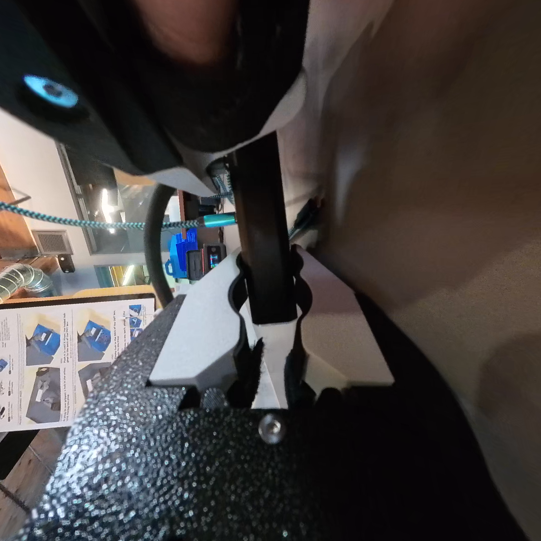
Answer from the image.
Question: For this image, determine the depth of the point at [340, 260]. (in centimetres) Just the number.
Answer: 11.2

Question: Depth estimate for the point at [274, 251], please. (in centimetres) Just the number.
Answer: 10.8

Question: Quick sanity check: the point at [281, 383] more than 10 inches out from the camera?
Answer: No

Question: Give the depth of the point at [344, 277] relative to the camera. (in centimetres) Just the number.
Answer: 11.0

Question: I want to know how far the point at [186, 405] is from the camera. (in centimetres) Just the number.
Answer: 6.1

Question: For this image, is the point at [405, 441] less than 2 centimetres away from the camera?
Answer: No

